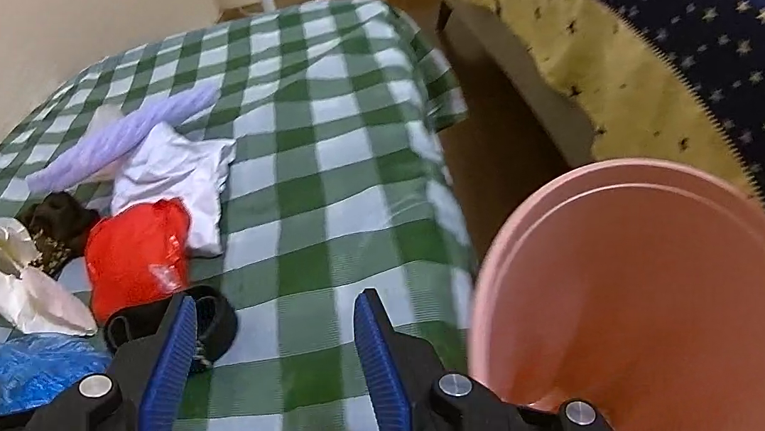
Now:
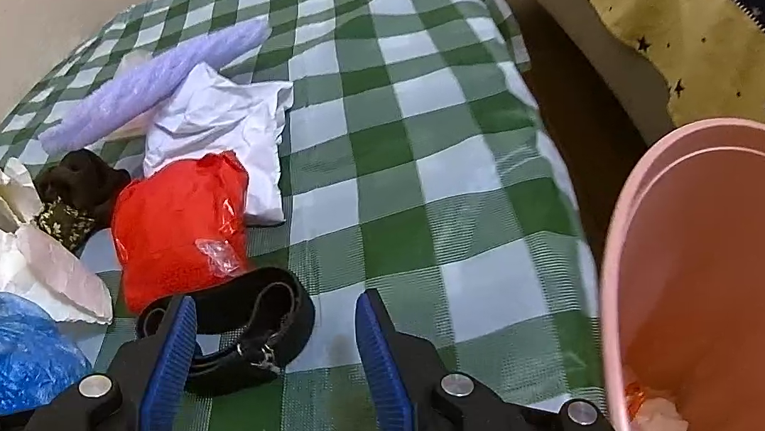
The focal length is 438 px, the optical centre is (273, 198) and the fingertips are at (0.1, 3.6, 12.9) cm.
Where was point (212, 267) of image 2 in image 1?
[160, 285]
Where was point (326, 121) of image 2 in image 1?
[259, 174]
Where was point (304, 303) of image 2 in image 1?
[228, 315]
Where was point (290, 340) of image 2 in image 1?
[216, 342]
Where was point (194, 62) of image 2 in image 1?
[155, 121]
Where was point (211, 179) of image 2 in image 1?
[163, 219]
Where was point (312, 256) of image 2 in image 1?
[239, 280]
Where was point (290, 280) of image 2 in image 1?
[218, 296]
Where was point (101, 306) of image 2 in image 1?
[87, 321]
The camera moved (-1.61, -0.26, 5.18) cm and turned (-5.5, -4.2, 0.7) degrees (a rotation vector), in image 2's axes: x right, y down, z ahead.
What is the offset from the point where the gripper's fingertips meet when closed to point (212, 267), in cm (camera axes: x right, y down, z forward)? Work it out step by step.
Match in image 1: (160, 285)
Lens distortion: too large to triangulate
Depth by eye ~ 15.8 cm
Right of the camera = (x - centre x) * depth / focal length = (212 - 273) * 15.8 / 438 = -2.2 cm
Down from the camera = (y - centre y) * depth / focal length = (267 - 198) * 15.8 / 438 = 2.5 cm
Offset = (right, down, depth) - fingertips = (-2.2, 2.5, 15.8) - (0.1, 3.6, 12.9) = (-2.3, -1.1, 2.9) cm
Between the fingers? no
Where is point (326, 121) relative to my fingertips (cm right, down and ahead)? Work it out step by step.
Match in image 1: (259, 174)
Lens distortion: small
Corrected for the turn = (259, 174) rotated by (5.5, 4.2, -0.7) degrees = (291, 131)
Shift in x = 291 - 326 = -35 px
Pixels from centre = 291 - 273 = 18 px
Depth = (focal length * move right - pixels from centre * move ahead) / shift = (438 * (-1.61) - 18 * 5.18) / (-35) = (-705.18 - 93.24) / (-35) = -798.42 / (-35) = 22.8 cm
Right of the camera = (x - centre x) * depth / focal length = (326 - 273) * 22.8 / 438 = 2.8 cm
Down from the camera = (y - centre y) * depth / focal length = (121 - 198) * 22.8 / 438 = -4.0 cm
Offset = (right, down, depth) - fingertips = (2.8, -4.0, 22.8) - (0.1, 3.6, 12.9) = (2.7, -7.6, 9.9) cm
Between the fingers? no
